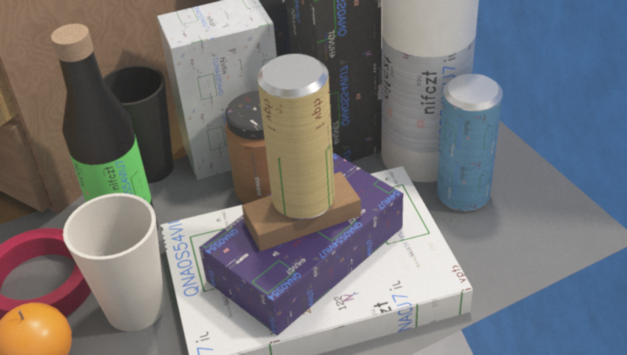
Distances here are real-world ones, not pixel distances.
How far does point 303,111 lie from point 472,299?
0.254m

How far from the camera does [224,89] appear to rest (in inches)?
32.32

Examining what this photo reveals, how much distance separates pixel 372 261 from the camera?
0.745 meters

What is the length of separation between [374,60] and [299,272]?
9.66 inches

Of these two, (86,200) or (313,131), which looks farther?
(86,200)

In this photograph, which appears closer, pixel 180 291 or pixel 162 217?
pixel 180 291

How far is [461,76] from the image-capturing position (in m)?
0.768

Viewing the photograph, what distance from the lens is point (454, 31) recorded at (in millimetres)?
743

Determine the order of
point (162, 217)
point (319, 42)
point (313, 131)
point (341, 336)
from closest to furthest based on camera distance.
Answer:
point (313, 131)
point (341, 336)
point (319, 42)
point (162, 217)

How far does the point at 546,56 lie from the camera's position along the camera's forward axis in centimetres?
111.1

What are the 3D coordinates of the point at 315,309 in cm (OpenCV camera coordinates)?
(0.2, 11.2, 70.8)

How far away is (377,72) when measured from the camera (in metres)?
0.827

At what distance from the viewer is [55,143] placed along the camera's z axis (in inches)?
32.14

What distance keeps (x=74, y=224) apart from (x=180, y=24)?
223 mm

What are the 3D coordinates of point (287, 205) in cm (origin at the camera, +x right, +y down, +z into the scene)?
(-2.1, 2.3, 68.3)

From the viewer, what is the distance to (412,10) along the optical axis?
2.392ft

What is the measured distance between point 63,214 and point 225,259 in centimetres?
24.4
